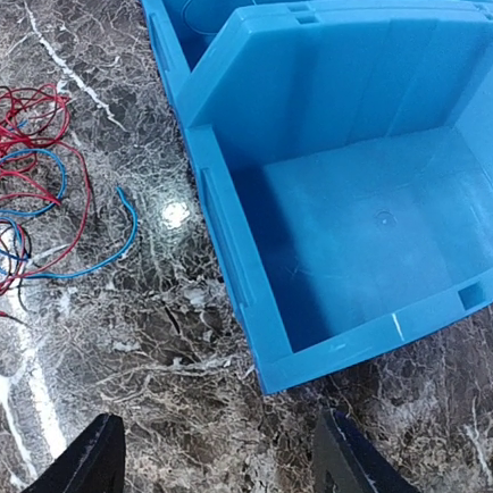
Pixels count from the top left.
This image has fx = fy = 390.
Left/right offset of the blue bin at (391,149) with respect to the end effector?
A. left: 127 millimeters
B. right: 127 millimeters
B.

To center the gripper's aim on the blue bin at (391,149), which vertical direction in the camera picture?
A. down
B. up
B.

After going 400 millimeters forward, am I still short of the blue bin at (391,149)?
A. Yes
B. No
B.

